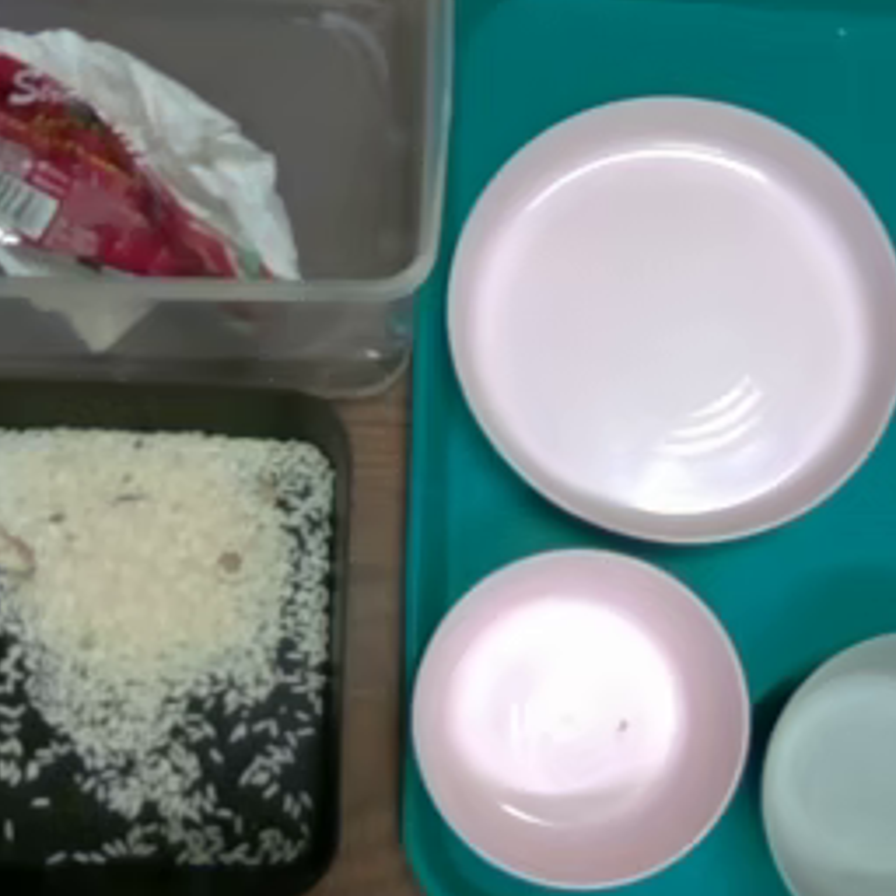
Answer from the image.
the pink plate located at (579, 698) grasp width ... 12.0 cm.
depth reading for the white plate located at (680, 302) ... 47.3 cm.
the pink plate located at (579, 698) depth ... 45.0 cm.
